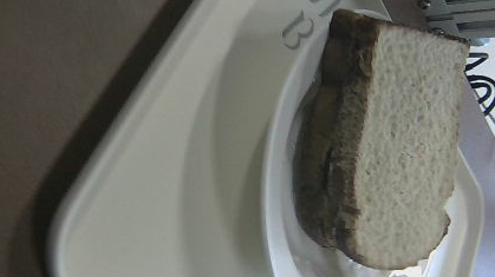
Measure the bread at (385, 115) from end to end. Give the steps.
Physical size ≈ 12.9 cm
Edge pixels: (361, 263), (401, 26)
Size in pixels = √((401 − 361)² + (263 − 26)²) = 240 px
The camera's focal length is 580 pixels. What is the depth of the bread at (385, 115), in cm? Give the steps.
Distance from the camera = focal length × physical size / size in pixels = 580 × 12.9 / 240 = 31.2 cm
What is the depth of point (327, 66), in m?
0.322
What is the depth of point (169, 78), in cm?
26.2
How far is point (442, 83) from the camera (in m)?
0.359
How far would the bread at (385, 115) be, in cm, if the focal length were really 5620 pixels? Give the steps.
Distance from the camera = focal length × physical size / size in pixels = 5620 × 12.9 / 240 = 302.1 cm
